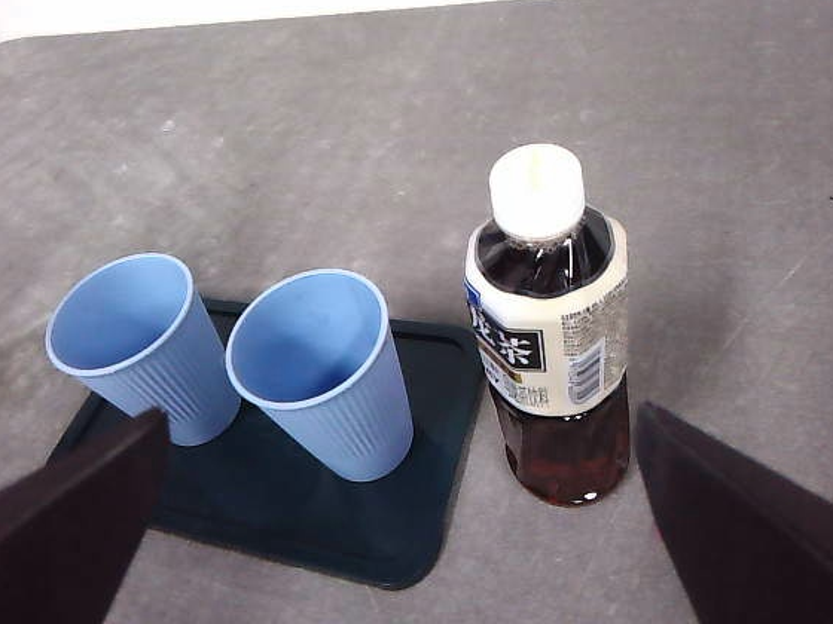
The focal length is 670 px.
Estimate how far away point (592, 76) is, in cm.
58.8
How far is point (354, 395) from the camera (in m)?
0.311
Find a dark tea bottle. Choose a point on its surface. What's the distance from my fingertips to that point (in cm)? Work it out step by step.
Where the fingertips would meet: pixel (406, 425), depth ~ 12.3 cm
Dark tea bottle: pixel (546, 263), depth ~ 23.1 cm
Forward = object depth - fingertip depth = 23.1 - 12.3 = 10.8 cm
Right of the fingertips ~ 4.9 cm
Down from the fingertips ~ -3.0 cm
Distance = sqrt(forward**2 + right**2 + down**2) = sqrt(10.8**2 + 4.9**2 + (-3.0)**2) = 12.2 cm
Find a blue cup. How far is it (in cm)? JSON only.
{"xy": [133, 333], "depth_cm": 41.4}
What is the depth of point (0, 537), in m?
0.079
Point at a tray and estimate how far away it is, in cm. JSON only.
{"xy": [246, 491], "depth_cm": 39.7}
